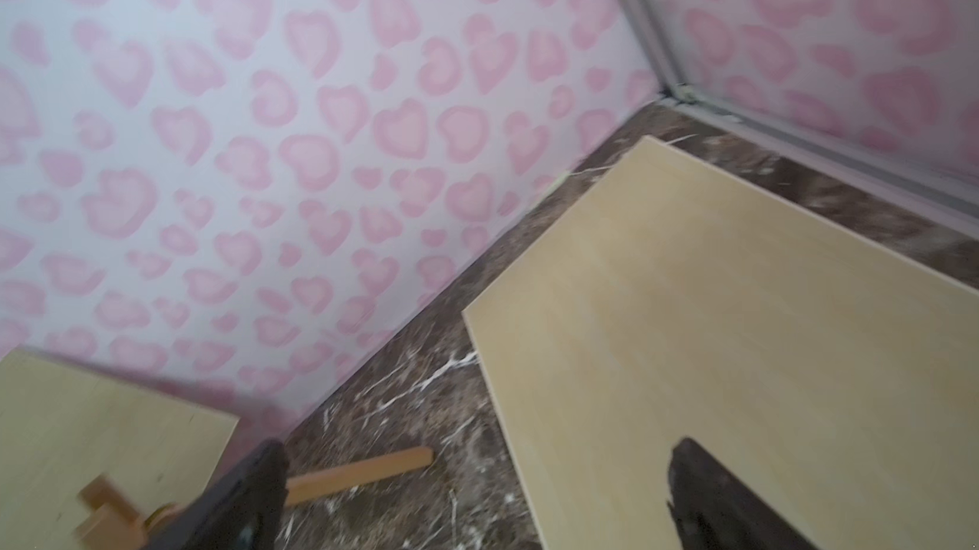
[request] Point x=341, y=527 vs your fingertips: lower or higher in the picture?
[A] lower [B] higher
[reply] [A]
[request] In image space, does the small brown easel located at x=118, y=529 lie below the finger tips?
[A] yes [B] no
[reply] [A]
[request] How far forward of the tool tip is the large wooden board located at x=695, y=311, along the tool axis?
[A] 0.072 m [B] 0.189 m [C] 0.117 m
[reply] [B]
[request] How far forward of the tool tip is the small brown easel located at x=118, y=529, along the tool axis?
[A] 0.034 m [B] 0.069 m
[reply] [B]
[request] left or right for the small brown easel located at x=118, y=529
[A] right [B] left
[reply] [B]
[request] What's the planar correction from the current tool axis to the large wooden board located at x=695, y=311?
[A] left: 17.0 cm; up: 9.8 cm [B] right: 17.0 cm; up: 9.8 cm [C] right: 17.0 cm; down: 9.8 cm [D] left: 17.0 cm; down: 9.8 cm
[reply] [C]
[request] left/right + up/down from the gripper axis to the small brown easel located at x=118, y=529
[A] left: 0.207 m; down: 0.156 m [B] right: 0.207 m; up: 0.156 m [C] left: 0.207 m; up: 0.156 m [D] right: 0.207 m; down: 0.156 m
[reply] [A]
